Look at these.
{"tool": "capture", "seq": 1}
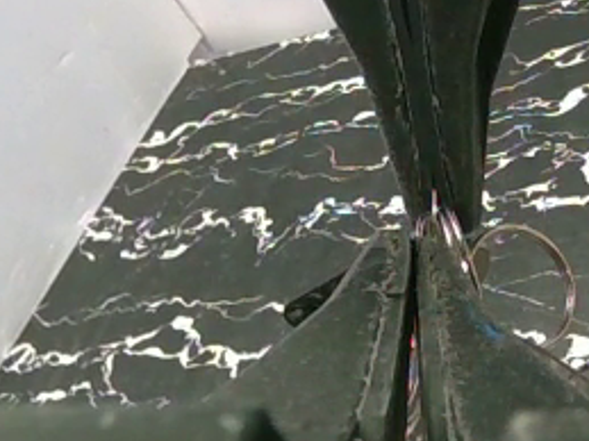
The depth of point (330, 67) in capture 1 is 33 inches.
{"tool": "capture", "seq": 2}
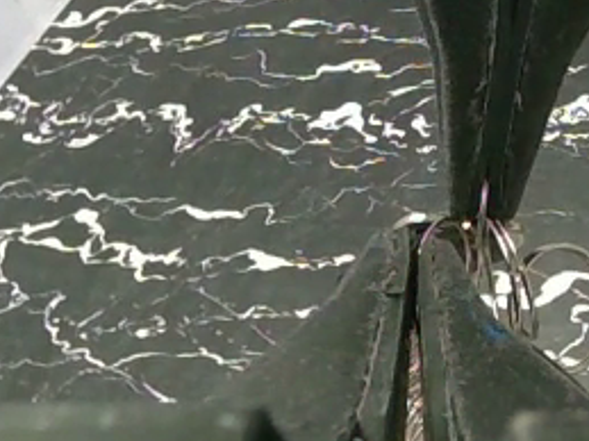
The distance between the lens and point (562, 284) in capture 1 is 21 inches.
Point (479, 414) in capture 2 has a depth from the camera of 3 inches.
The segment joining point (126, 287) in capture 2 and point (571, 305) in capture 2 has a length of 11 inches.
